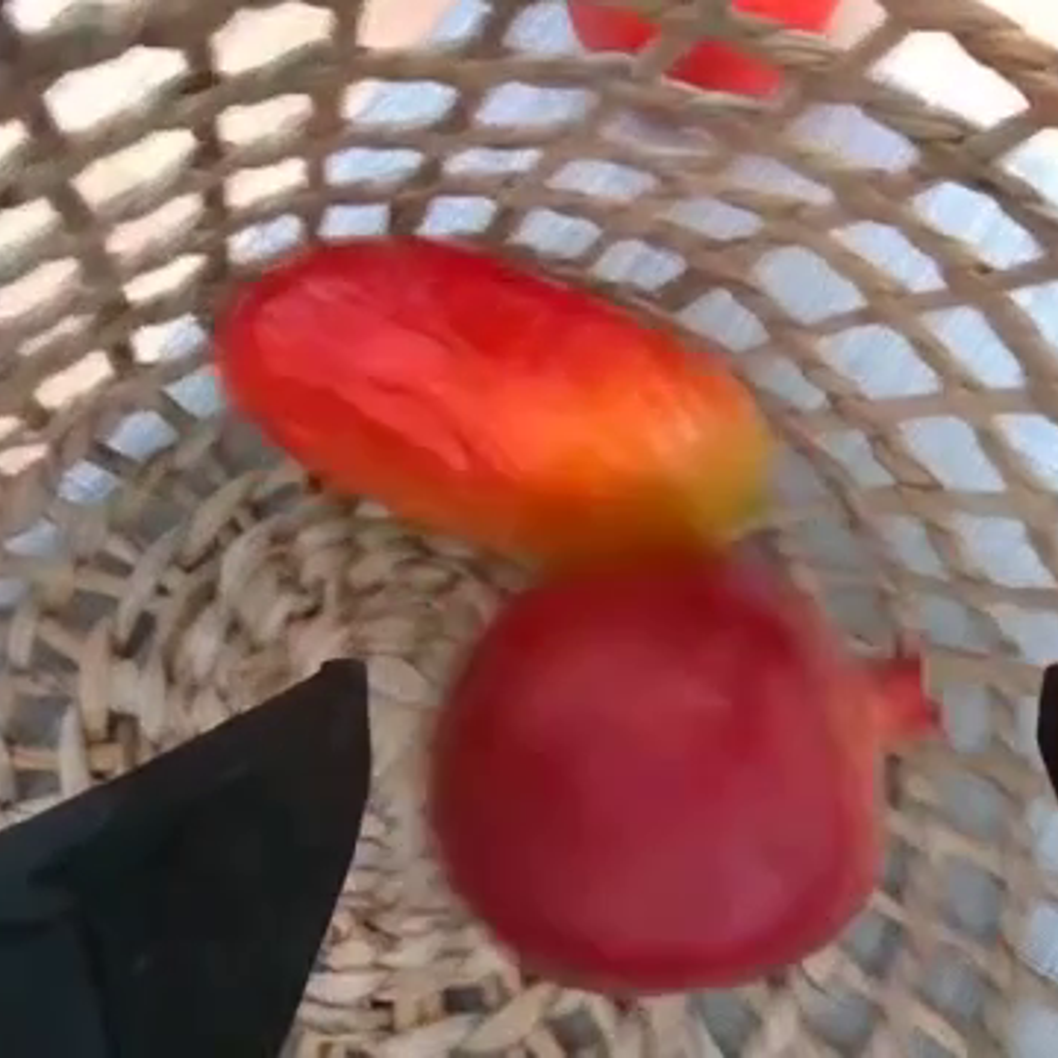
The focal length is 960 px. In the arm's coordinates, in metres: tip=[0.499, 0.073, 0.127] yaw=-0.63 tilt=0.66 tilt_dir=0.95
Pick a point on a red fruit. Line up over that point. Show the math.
Red fruit: at (656, 771)
Spot straight below the gripper: (695, 744)
Error right in the picture: about -0.006 m
Error up in the picture: about -0.005 m
Picture right, in the arm's axes = (cos(yaw), sin(yaw)) = (cos(-0.63), sin(-0.63)) = (0.808, -0.589)
Picture up, in the arm's axes = (-sin(yaw), cos(yaw)) = (0.589, 0.808)
Move = error right * picture right + error up * picture up = -0.006 * (0.808, -0.589) + (-0.005) * (0.589, 0.808) = (-0.008, -0.001) m
New position = tip + move = (0.499, 0.073) + (-0.008, -0.001) = (0.491, 0.072) m
Distance to move = sqrt((-0.008)^2 + (-0.001)^2) = 0.008 m
Lined up before the move (within 0.02 m)? 0.008 < 0.02, so yes
